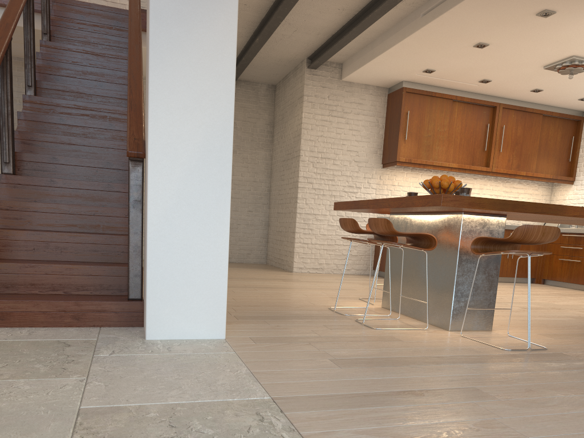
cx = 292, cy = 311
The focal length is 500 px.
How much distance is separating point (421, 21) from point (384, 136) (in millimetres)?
2341

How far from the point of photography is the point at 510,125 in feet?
25.3

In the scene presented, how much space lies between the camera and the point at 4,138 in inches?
140

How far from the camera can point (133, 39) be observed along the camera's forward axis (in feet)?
13.0

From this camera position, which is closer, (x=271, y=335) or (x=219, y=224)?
(x=219, y=224)

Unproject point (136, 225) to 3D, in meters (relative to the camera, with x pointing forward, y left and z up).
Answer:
(3.02, 0.95, 0.52)

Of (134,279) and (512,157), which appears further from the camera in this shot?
(512,157)

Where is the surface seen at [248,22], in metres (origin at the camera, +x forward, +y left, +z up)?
(5.92, 0.52, 3.44)

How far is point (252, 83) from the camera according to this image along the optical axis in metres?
8.31

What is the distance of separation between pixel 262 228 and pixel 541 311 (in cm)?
511

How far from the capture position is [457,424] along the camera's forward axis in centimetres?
180

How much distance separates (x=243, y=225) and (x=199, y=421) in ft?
23.9

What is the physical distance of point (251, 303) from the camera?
14.0 feet

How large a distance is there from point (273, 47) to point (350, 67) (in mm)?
1096

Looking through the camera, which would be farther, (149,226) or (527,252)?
(527,252)

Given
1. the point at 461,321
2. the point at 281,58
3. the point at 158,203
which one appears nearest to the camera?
the point at 158,203

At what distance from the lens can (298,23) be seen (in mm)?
5864

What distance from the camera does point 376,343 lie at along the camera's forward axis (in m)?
3.04

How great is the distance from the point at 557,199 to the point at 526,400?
304 inches

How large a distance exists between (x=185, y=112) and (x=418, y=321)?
229 cm

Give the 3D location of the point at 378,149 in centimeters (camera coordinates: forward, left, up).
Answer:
(756, -132, 246)

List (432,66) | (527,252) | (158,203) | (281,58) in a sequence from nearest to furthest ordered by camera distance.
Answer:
(158,203) → (527,252) → (432,66) → (281,58)

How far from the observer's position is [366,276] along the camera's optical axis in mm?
7564
